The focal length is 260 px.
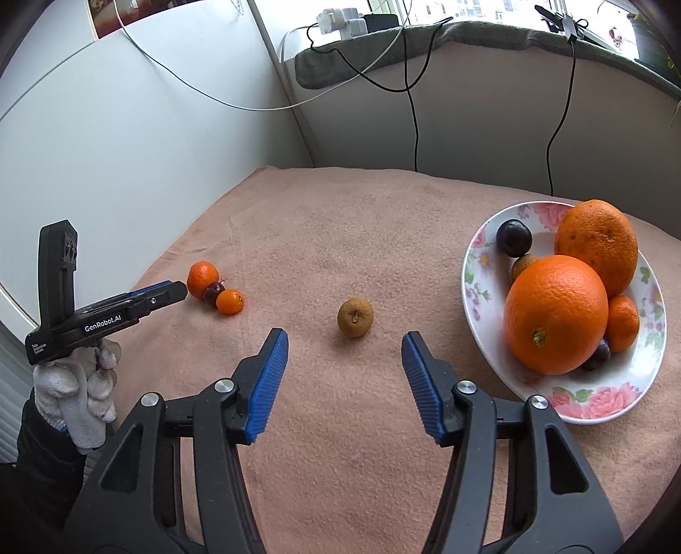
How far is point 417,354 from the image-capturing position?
0.09 metres

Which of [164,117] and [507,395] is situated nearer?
[507,395]

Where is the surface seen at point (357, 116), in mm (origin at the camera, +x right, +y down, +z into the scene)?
(28, -283, 426)

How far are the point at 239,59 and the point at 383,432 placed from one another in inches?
22.59

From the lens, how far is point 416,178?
29.6 centimetres

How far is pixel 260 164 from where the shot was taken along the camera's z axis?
472 mm

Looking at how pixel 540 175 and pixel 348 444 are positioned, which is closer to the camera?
pixel 348 444

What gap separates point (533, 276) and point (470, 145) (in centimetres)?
33.6

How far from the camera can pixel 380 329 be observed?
0.18m

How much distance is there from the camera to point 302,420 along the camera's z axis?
149 millimetres

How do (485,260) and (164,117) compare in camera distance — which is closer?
(485,260)

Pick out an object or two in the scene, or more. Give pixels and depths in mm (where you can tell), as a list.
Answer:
- flowered plate [595, 399]
- brown fruit [355, 317]: 175 mm

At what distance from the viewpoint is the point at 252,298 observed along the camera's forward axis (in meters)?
0.25

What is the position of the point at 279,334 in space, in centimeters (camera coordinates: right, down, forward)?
(-2.6, 2.7, 10.4)

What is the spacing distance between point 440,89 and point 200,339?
45.4 cm

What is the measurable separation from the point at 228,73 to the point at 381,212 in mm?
389

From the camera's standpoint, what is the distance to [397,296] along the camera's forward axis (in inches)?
7.78

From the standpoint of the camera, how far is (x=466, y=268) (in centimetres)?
15.8
